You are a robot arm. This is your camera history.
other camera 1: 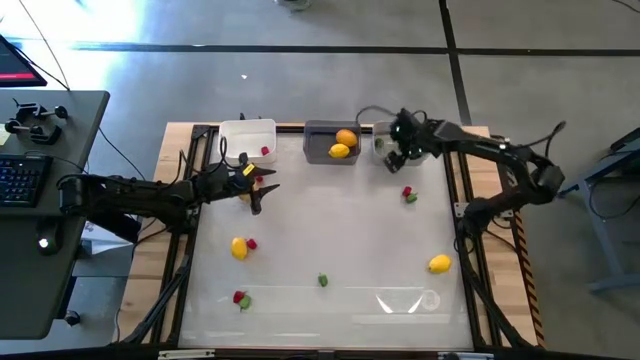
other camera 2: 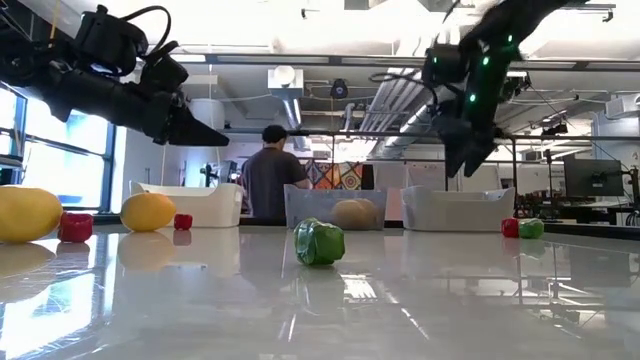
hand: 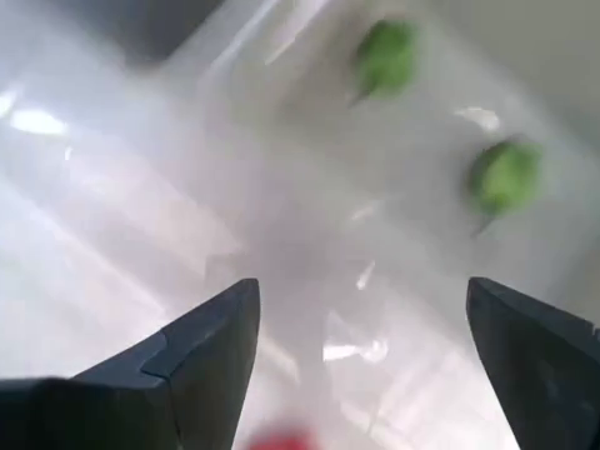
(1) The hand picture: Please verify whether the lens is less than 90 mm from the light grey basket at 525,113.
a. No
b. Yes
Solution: a
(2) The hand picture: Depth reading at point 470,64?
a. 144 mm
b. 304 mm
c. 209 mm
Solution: c
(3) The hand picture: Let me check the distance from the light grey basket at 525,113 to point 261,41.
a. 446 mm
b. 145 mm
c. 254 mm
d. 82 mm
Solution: b
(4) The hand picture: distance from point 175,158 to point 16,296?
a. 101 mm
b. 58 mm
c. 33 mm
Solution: a
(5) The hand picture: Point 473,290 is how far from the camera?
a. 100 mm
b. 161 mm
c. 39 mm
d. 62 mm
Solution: a
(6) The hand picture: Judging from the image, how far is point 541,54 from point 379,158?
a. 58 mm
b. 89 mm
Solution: b
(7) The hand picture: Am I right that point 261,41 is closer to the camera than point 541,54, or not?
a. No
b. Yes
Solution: a
